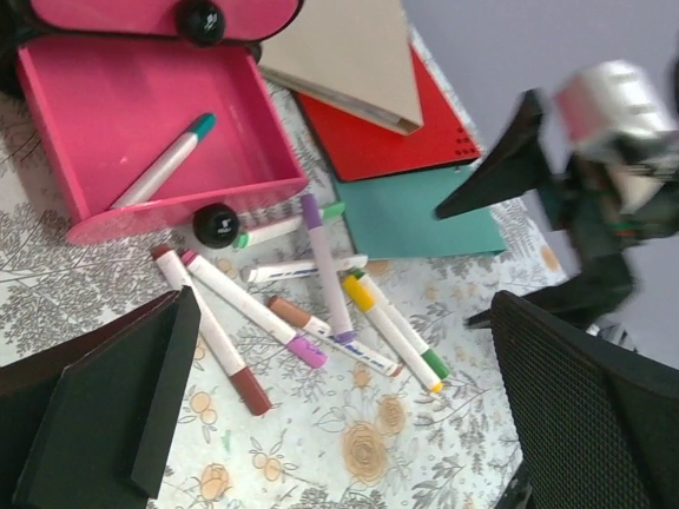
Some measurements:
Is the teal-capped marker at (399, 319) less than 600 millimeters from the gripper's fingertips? yes
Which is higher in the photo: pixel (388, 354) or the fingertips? the fingertips
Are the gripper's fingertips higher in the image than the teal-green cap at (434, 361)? yes
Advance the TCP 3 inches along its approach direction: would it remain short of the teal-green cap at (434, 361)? yes
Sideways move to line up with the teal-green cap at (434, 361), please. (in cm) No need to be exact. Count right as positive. +8
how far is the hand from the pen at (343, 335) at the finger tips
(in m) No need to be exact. 0.23
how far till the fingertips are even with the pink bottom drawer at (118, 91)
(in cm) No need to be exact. 21
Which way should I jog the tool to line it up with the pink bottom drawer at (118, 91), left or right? left
